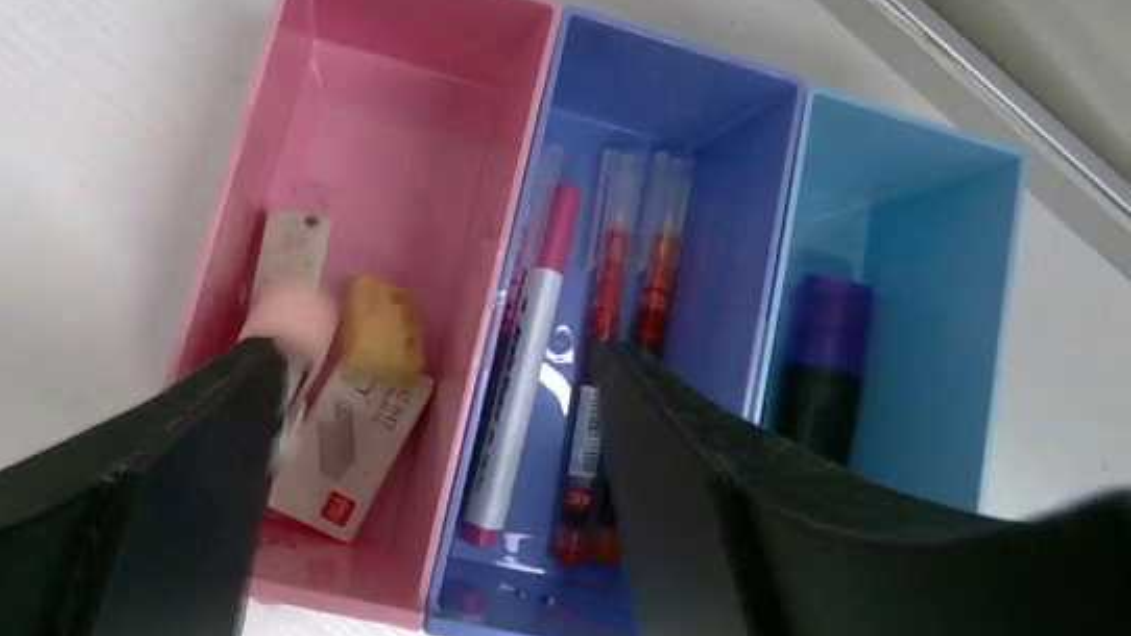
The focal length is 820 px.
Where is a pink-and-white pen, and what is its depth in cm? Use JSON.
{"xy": [535, 315], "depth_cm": 26.6}
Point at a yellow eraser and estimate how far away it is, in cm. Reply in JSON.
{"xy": [382, 322], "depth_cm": 24.4}
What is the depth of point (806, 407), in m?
0.28
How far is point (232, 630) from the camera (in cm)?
11.9
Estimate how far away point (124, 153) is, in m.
0.27
